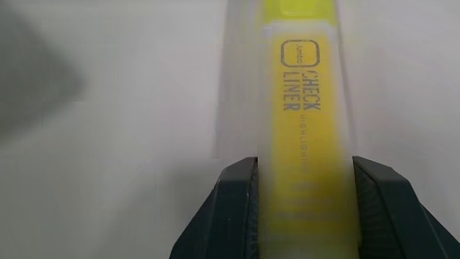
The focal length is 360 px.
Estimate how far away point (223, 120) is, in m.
0.121
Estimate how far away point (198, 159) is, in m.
0.114
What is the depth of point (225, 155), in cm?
11.5
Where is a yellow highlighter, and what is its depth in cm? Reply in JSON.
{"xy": [308, 202], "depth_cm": 8.3}
